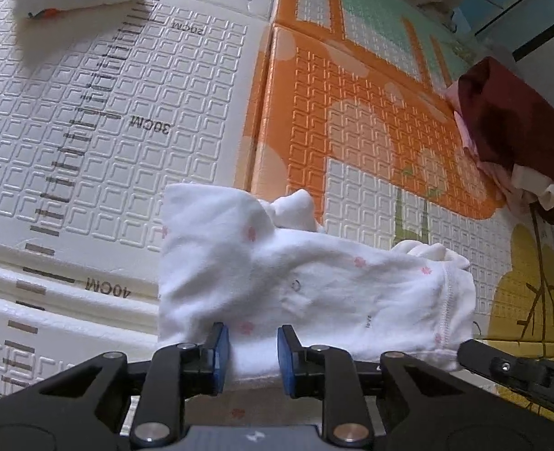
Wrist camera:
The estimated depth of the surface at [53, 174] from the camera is 0.178 m.
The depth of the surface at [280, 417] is 0.179 m.
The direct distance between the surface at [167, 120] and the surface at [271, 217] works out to 0.101 m.
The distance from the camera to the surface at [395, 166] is 0.304 m.
